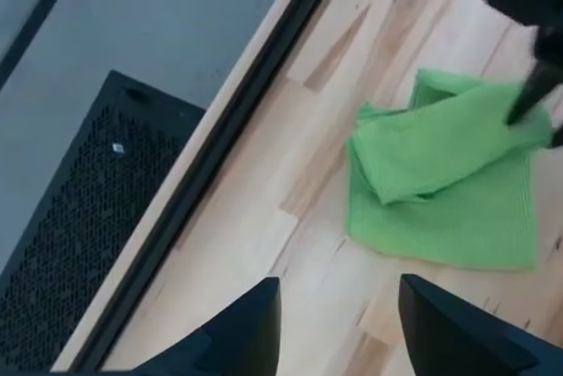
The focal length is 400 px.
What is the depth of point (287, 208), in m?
0.376
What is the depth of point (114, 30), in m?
1.451
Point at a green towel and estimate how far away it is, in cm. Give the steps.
Pixel: (439, 159)
Endpoints: (433, 259), (457, 75)
Size in the image = √((457 − 433)² + (259 − 75)²) = 186 px
True size ≈ 16.2 cm
Distance from the camera = focal length × true size / size in the image = 400 × 16.2 / 186 = 34.8 cm
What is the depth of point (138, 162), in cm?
70.7
